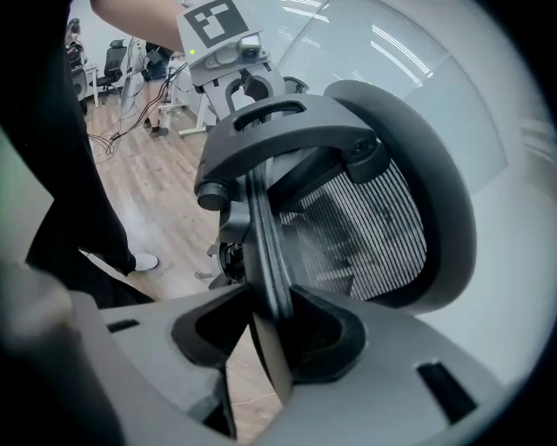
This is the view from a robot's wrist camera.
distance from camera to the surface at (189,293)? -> Roughly 801 mm
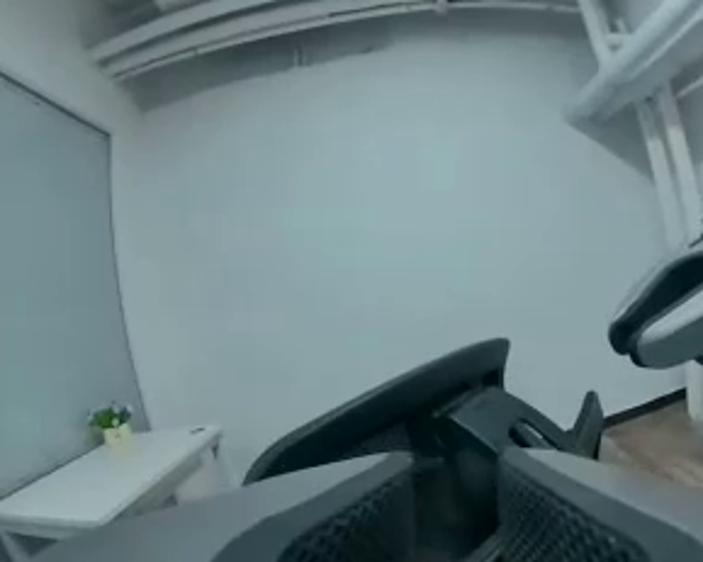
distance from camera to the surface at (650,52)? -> Roughly 1181 mm
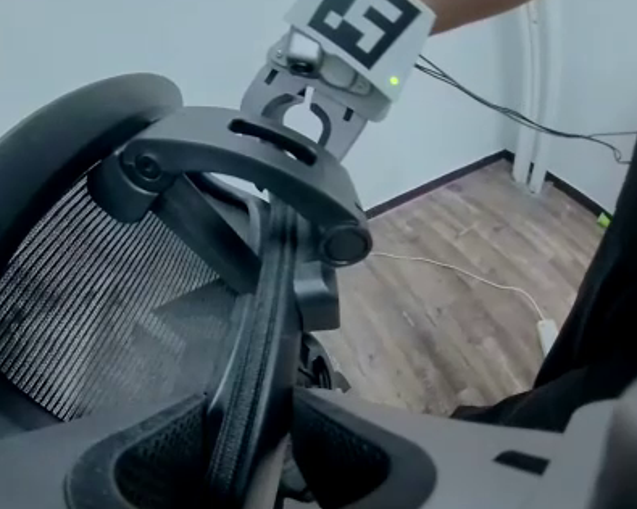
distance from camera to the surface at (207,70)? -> Roughly 857 mm
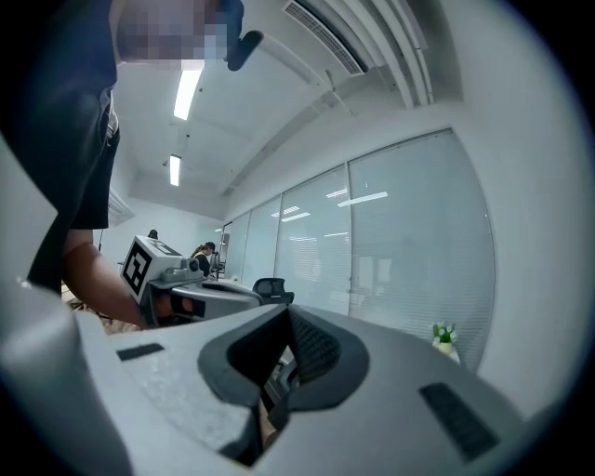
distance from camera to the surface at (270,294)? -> Roughly 1210 mm
